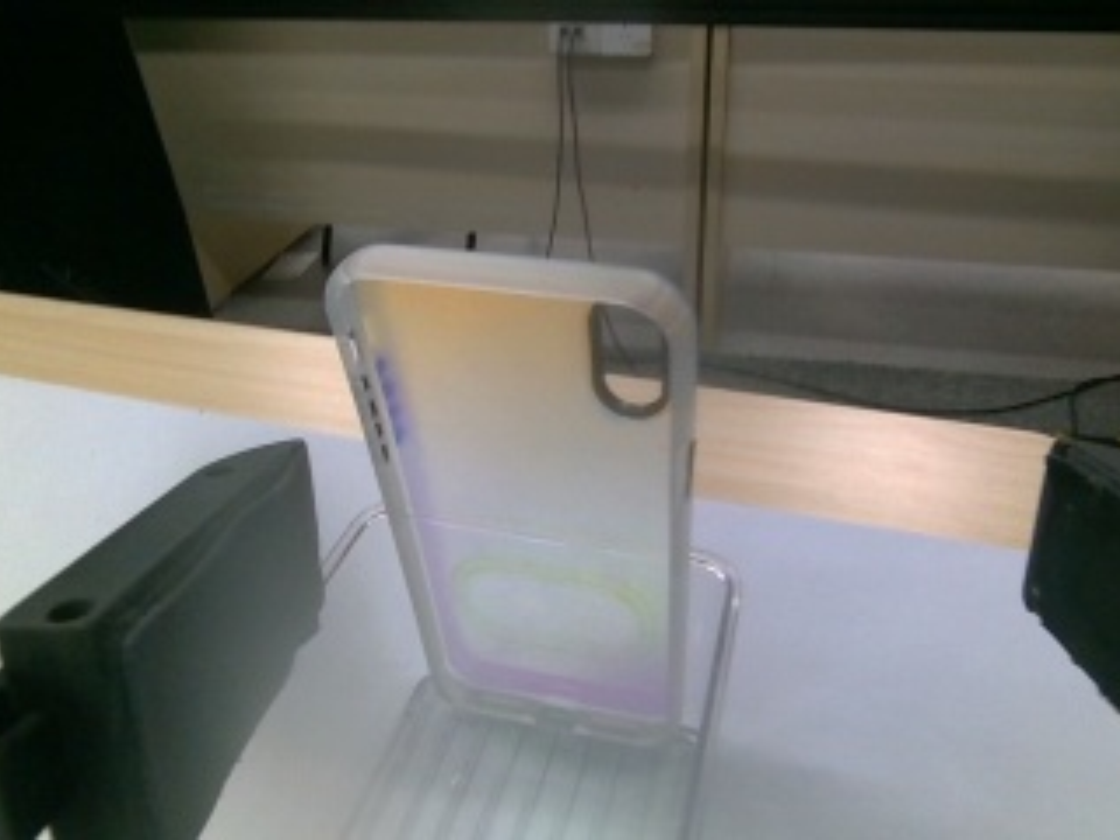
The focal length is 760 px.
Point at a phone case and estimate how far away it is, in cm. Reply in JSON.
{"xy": [537, 467], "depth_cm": 17.2}
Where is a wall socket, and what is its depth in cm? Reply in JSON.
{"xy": [603, 40], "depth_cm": 124.6}
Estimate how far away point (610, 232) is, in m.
1.469
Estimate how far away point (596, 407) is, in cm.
15.7
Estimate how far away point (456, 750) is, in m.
0.220
